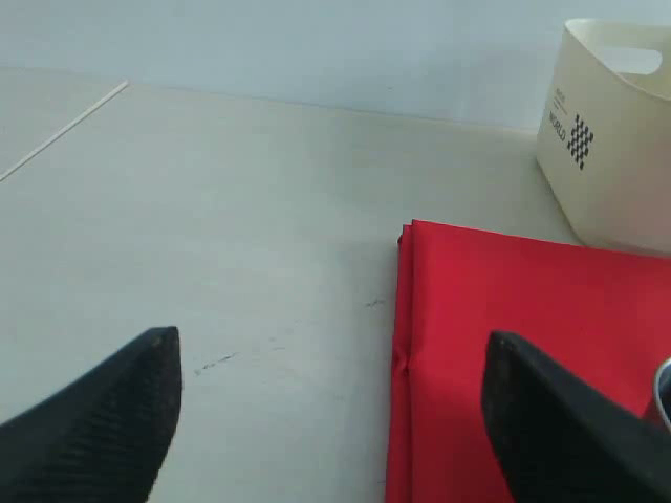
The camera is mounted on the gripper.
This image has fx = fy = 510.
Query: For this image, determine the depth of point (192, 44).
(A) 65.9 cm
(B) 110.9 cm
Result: (A) 65.9 cm
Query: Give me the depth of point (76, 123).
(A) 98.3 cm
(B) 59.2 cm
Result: (B) 59.2 cm
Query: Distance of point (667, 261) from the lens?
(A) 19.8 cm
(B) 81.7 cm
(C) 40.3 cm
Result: (C) 40.3 cm
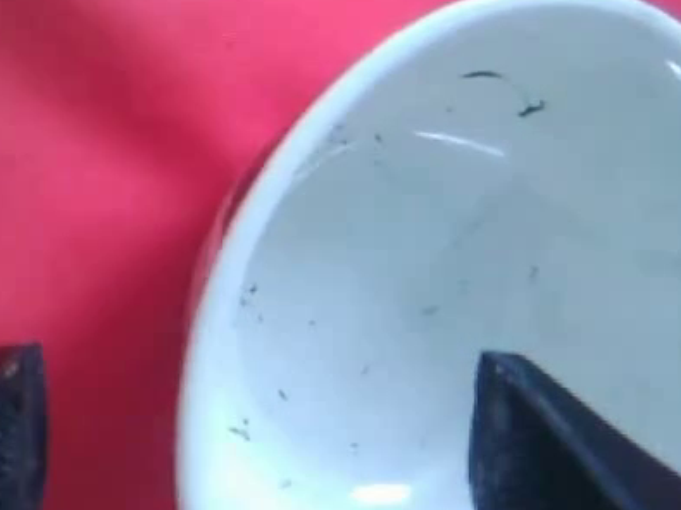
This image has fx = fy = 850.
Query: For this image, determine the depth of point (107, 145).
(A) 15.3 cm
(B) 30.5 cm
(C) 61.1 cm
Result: (A) 15.3 cm
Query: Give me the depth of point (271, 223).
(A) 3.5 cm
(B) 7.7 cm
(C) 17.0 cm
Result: (C) 17.0 cm
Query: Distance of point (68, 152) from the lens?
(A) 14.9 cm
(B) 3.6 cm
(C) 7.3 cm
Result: (A) 14.9 cm
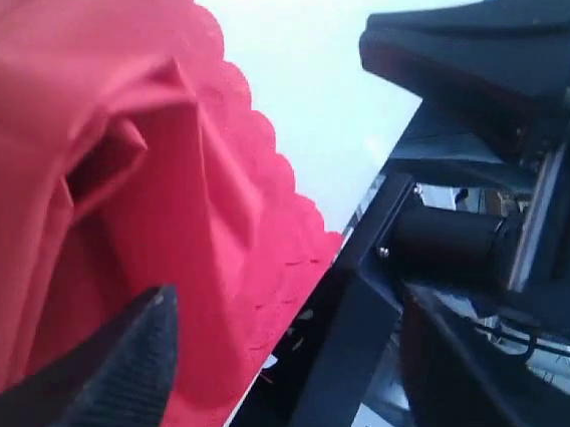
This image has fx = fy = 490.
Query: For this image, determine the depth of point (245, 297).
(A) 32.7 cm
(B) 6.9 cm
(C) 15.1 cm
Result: (A) 32.7 cm
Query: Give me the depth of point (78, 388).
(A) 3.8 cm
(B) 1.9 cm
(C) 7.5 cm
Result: (C) 7.5 cm
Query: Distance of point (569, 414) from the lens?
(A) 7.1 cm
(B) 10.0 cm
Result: (A) 7.1 cm
